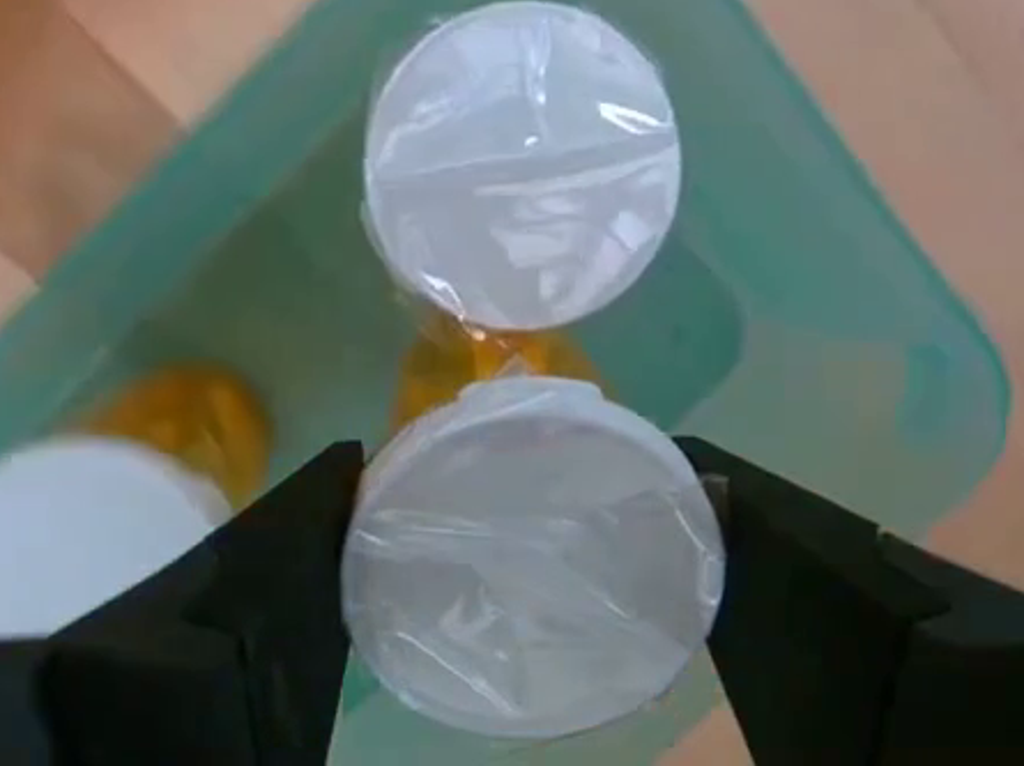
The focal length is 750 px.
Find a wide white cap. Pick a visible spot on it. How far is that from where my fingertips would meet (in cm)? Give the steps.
Where the fingertips would meet: pixel (525, 479), depth ≈ 10.9 cm
Wide white cap: pixel (523, 132), depth ≈ 9.1 cm
Ahead = object depth − fingertip depth = 9.1 − 10.9 = -1.8 cm
Right of the fingertips ≈ -0.2 cm
Down from the fingertips ≈ -4.5 cm
Straight-line distance = √(ahead² + right² + down²) = √((-1.8)² + (-0.2)² + (-4.5)²) = 4.9 cm
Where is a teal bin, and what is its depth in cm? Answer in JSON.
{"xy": [792, 343], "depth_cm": 18.9}
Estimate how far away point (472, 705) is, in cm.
8.5
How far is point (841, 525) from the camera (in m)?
0.080
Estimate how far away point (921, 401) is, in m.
0.196
